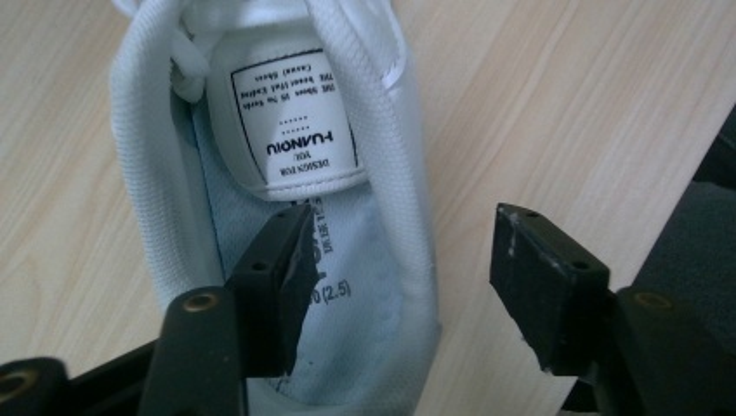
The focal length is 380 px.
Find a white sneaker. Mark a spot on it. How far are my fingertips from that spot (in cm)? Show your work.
Where the fingertips would meet: pixel (400, 233), depth ≈ 11.4 cm
White sneaker: pixel (280, 139), depth ≈ 12.0 cm
Forward = object depth - fingertip depth = 12.0 - 11.4 = 0.6 cm
Right of the fingertips ≈ -3.8 cm
Down from the fingertips ≈ -2.9 cm
Total distance = √(forward² + right² + down²) = √(0.6² + (-3.8)² + (-2.9)²) = 4.8 cm
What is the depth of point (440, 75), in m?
0.180
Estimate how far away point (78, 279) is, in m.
0.188
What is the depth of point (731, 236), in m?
0.269
